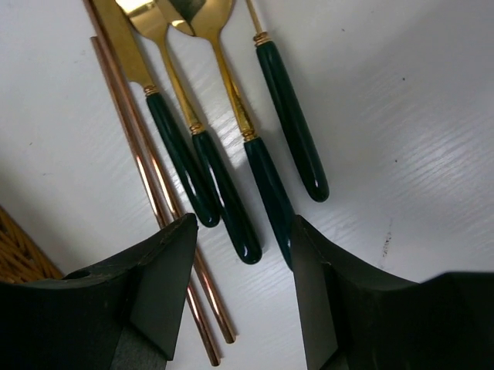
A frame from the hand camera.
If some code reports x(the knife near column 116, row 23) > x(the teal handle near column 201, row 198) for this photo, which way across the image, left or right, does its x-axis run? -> left
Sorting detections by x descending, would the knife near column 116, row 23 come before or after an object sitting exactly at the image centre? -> after
